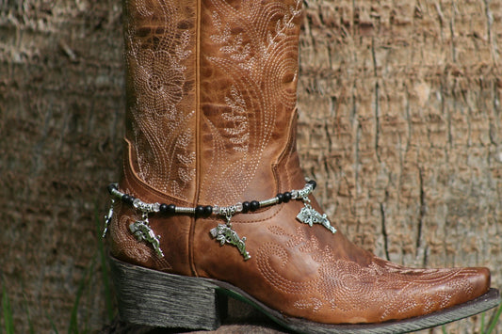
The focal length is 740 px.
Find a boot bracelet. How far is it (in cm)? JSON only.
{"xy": [210, 210], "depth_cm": 52.9}
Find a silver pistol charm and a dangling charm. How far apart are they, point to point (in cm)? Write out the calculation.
Silver pistol charm: at (146, 234), depth ~ 54.3 cm
Dangling charm: at (230, 235), depth ~ 53.3 cm
Gap across the image ~ 6.2 cm
Depth gap = 54.3 - 53.3 = 1.0 cm
Straight-line distance = sqrt(gap across the image**2 + depth gap**2) = sqrt(6.2**2 + 1.0**2) = 6.3 cm
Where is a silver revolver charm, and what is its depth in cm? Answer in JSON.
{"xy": [314, 217], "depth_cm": 54.8}
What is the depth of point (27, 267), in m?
0.754
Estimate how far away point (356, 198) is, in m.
0.703
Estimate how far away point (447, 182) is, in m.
0.700
